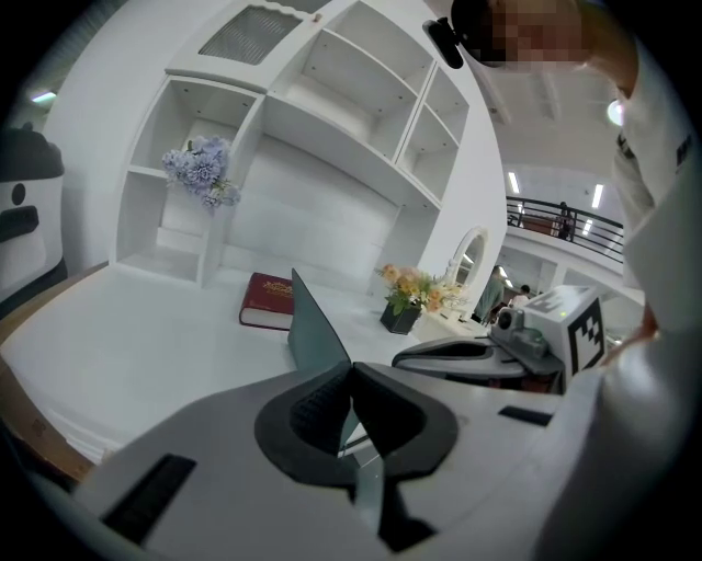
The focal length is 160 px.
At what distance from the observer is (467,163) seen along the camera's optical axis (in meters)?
0.91

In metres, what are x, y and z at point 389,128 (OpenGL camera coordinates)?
(0.149, 0.564, -0.478)

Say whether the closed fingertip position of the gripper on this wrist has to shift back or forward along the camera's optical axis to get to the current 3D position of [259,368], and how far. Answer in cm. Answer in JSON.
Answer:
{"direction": "forward", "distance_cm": 12.0}

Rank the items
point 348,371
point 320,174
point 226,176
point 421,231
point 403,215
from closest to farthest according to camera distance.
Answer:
1. point 348,371
2. point 226,176
3. point 320,174
4. point 421,231
5. point 403,215

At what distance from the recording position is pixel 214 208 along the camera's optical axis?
11.53 inches

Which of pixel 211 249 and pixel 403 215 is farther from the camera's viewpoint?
pixel 403 215

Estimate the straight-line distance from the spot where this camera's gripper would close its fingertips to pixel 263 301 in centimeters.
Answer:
31.0

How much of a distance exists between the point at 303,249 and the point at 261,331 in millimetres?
428

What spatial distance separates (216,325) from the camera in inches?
10.50

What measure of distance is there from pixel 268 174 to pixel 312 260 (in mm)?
381

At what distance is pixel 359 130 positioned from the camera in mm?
567

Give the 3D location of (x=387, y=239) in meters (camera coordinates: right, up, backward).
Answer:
(0.197, 0.214, -0.836)

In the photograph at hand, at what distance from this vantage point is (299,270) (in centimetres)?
68.8

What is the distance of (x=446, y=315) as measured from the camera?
3.832 feet

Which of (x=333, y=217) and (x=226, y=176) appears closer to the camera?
(x=226, y=176)

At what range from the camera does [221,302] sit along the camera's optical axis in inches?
13.23

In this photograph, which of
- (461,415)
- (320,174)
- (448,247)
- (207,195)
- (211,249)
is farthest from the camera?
(448,247)

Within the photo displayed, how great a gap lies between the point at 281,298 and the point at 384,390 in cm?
37.3

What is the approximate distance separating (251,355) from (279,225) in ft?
1.64

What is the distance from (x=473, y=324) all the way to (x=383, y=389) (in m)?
1.73

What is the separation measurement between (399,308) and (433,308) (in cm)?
10.9

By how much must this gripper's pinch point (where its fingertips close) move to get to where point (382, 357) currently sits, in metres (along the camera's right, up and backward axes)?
(0.076, -0.149, -0.294)

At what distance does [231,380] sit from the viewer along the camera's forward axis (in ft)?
0.61

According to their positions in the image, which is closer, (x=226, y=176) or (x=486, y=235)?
(x=226, y=176)

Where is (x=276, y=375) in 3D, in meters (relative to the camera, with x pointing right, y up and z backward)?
(-0.117, -0.153, -0.233)

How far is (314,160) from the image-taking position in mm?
554

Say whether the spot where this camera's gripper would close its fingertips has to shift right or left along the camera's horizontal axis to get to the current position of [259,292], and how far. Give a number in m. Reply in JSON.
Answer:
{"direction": "left", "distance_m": 0.231}
